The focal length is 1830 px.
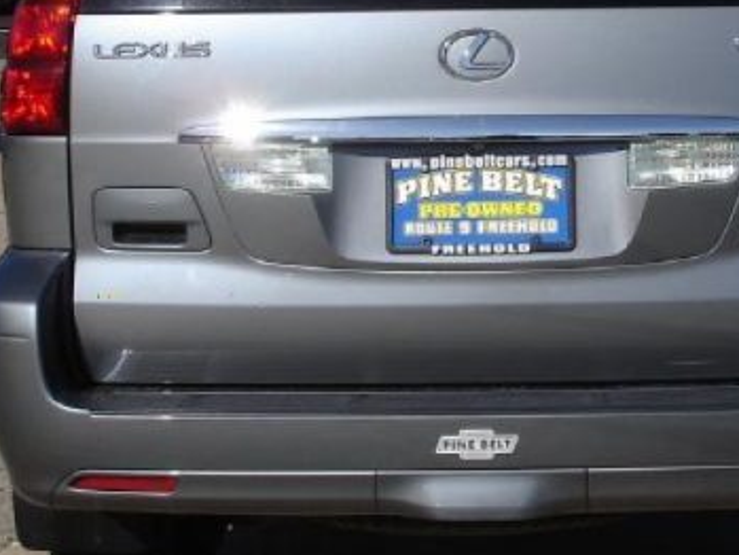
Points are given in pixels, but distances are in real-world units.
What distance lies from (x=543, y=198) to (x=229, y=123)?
626 millimetres

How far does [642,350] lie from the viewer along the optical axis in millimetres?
3542

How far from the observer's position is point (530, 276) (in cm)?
355

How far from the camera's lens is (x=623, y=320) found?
352 cm

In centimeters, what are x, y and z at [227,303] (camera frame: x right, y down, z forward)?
(-27, 5, 359)

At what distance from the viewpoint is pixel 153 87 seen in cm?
361

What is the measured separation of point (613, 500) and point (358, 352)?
0.57 metres

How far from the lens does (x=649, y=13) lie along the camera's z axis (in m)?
3.53

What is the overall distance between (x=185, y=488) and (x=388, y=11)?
1002 mm

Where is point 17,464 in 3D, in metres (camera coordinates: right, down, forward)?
(-0.69, 0.37, 3.70)

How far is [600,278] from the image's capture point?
354 centimetres

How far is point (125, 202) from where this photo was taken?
365 centimetres

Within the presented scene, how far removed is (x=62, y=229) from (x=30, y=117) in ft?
0.76

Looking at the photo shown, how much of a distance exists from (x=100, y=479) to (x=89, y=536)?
32 centimetres

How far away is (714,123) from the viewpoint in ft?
11.5

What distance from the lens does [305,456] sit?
353 cm

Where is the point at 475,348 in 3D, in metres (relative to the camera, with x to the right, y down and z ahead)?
(0.21, 0.14, 3.56)

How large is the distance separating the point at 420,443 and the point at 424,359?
17 centimetres
